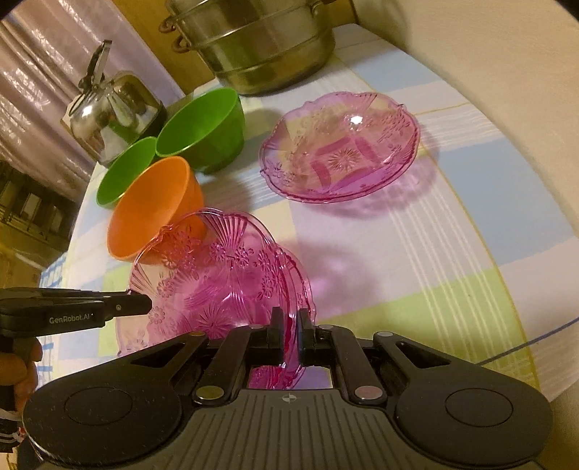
more distant: the shiny steel kettle at 112,109 or the orange bowl at 156,206: The shiny steel kettle
point-to-point distance the large steel pot at 260,47–the shiny steel kettle at 112,109: 0.343 m
the large steel pot at 260,47 camera distance: 0.341 m
viewer distance to the surface at 146,189: 0.343 m
camera range to the surface at 284,241: 0.289 m
distance from camera to the surface at 337,294: 0.243 m
the surface at 337,294–the orange bowl at 156,206 distance: 0.285 m
distance from the surface at 175,150 to the surface at 146,189: 0.089 m
